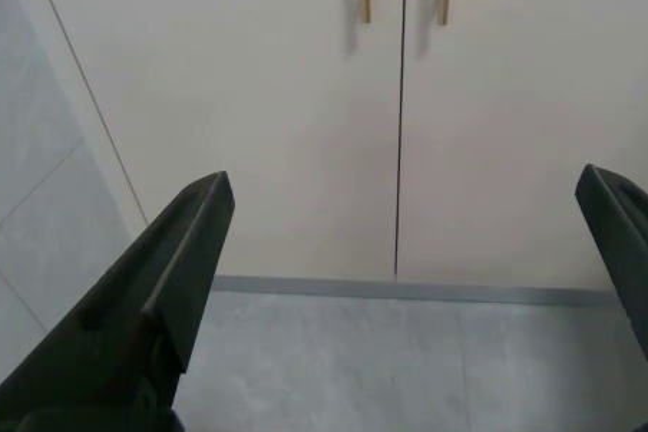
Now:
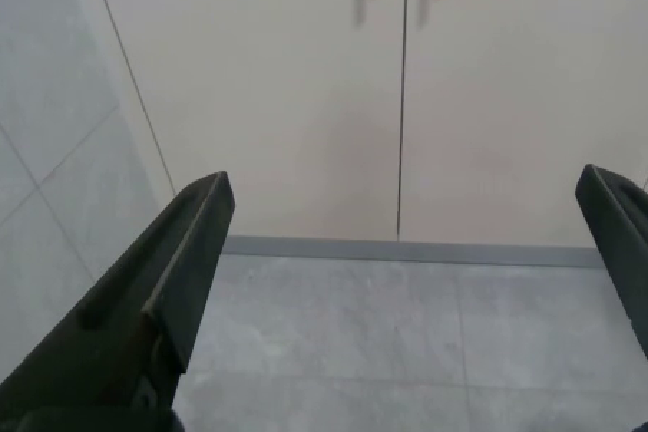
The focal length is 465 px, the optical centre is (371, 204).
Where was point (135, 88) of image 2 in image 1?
[101, 122]
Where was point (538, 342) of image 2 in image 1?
[549, 394]
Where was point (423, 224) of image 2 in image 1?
[422, 260]
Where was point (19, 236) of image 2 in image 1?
out of view
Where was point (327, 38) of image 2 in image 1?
[314, 69]
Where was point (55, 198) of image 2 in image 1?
[2, 255]
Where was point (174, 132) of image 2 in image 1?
[146, 169]
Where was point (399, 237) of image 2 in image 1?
[396, 277]
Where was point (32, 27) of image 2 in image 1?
out of view
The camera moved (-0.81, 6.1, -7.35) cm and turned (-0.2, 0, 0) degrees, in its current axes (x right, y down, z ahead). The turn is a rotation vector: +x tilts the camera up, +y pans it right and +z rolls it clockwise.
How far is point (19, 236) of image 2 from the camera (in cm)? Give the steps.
Match in image 1: out of view, so can't triangulate
Estimated depth: about 51.7 cm
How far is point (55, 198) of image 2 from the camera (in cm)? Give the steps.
Match in image 1: (2, 255)
Lens distortion: too large to triangulate
Estimated depth: about 57.0 cm
